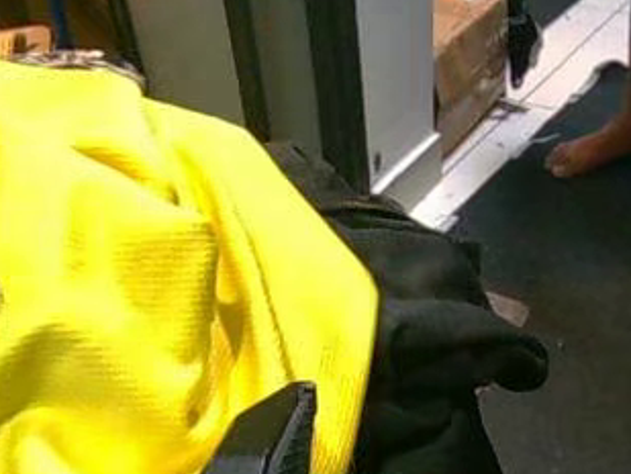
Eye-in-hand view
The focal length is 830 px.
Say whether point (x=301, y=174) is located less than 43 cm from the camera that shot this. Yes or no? yes
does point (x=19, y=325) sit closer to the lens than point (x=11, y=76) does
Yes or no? yes
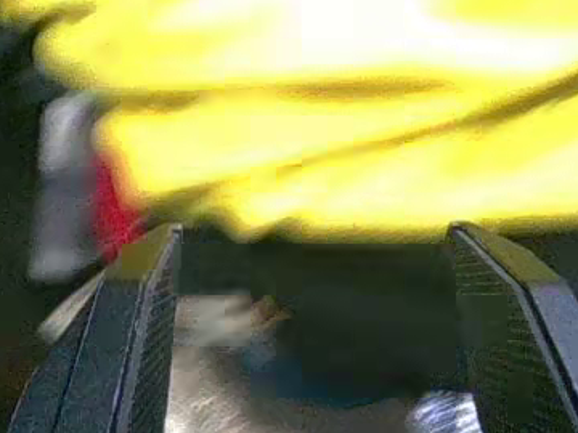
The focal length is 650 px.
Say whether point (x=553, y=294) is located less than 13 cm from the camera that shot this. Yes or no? yes
